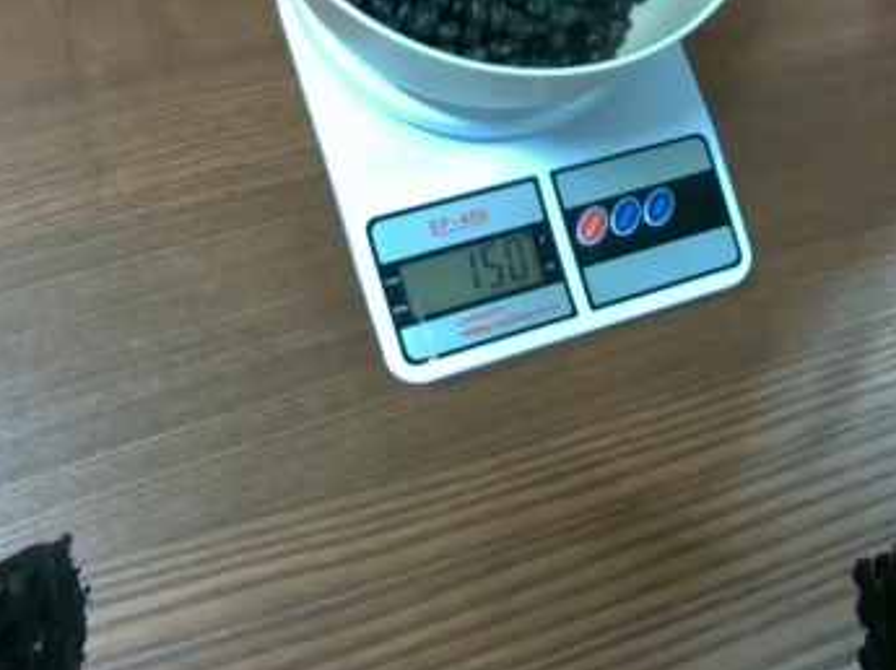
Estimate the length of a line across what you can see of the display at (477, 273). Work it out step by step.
Physical size ≈ 5.1 cm
Opposite edges: (405, 295), (535, 256)
Apparent size = √((535 − 405)² + (295 − 256)²) = 136 px
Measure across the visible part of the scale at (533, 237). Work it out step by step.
Physical size ≈ 14.9 cm
Opposite edges: (333, 181), (691, 72)
Apparent size = √((691 − 333)² + (181 − 72)²) = 374 px
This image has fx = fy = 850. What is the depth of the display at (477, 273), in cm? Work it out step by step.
Distance from the camera = focal length × physical size / apparent size = 850 × 5.1 / 136 = 31.9 cm
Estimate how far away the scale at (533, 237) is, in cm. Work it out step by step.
Distance from the camera = focal length × physical size / apparent size = 850 × 14.9 / 374 = 33.9 cm
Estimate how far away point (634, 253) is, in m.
0.326
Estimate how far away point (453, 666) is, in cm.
30.1
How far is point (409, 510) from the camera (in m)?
0.309
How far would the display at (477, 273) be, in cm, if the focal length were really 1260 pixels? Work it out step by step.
Distance from the camera = focal length × physical size / apparent size = 1260 × 5.1 / 136 = 47.2 cm
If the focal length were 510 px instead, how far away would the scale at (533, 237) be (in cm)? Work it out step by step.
Distance from the camera = focal length × physical size / apparent size = 510 × 14.9 / 374 = 20.3 cm
